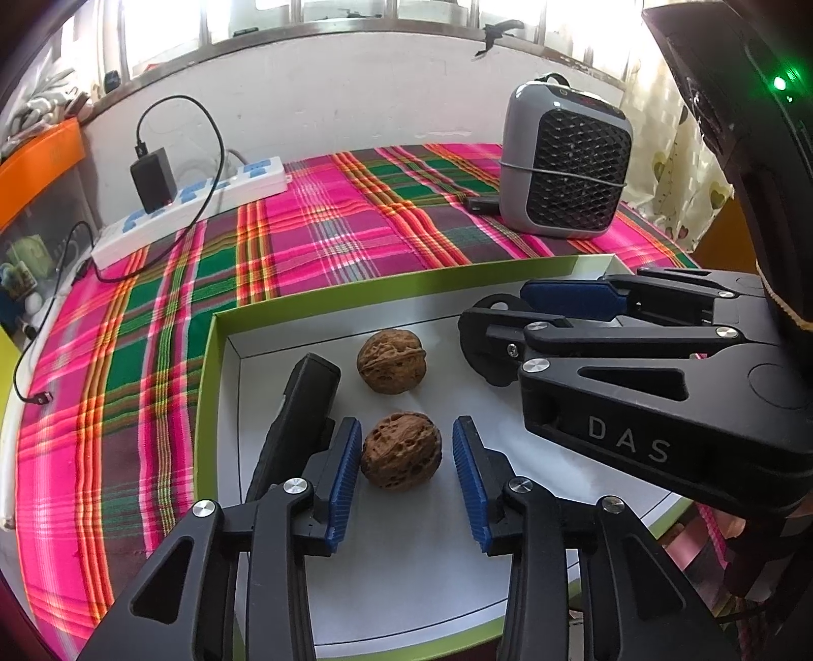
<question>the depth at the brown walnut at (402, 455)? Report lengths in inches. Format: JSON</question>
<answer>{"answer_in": 4.0}</answer>
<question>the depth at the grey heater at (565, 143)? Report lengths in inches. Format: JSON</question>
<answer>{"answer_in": 6.7}</answer>
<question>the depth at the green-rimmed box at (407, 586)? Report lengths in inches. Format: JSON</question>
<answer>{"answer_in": 3.6}</answer>
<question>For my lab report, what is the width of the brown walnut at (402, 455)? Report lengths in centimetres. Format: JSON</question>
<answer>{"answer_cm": 2.9}</answer>
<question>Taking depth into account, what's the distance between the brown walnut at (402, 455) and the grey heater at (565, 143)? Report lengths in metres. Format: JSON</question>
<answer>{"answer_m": 0.227}</answer>
